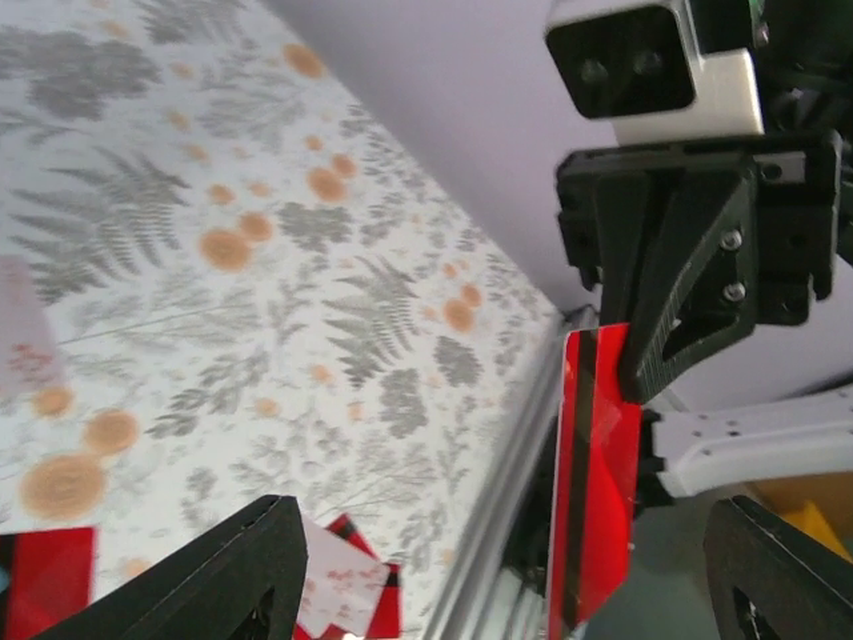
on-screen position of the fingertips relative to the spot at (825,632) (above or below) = Above.
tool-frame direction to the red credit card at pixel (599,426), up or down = Down.
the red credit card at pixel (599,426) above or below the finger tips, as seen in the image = Above.
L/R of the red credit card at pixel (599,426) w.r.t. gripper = Right.
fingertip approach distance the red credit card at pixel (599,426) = 6.3 cm.
